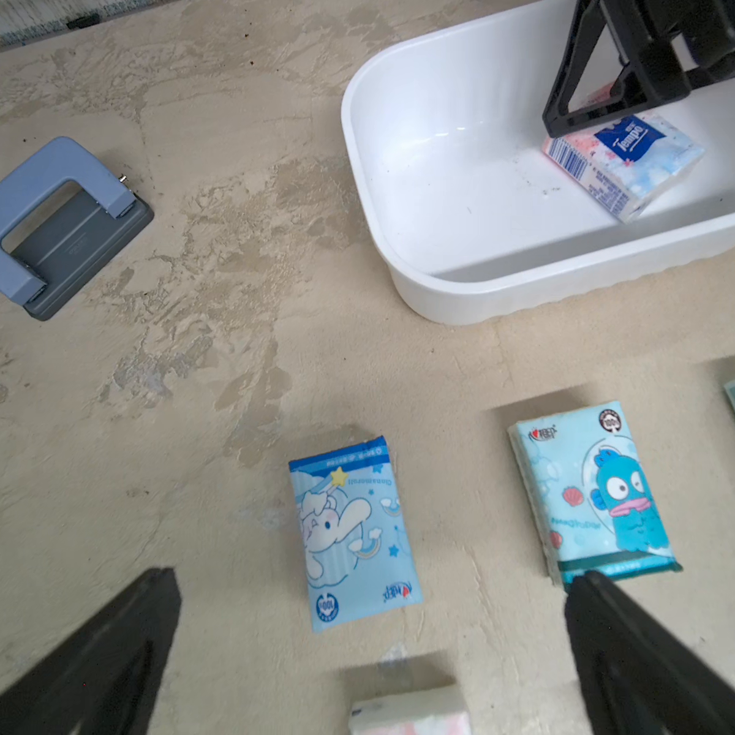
Prompt: what sideways move puts the gripper in line with the white storage box located at <494, 238>? No need to be exact.
Response: Should be 8 centimetres to the right.

Prompt: Figure out whether the grey-blue hole punch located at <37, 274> lies left or right of the hand.
Response: It's left for the grey-blue hole punch.

Prompt: As seen by the hand camera, should the hand move up or down to line up on the white storage box located at <494, 238>?
Response: Up, as the camera sees it.

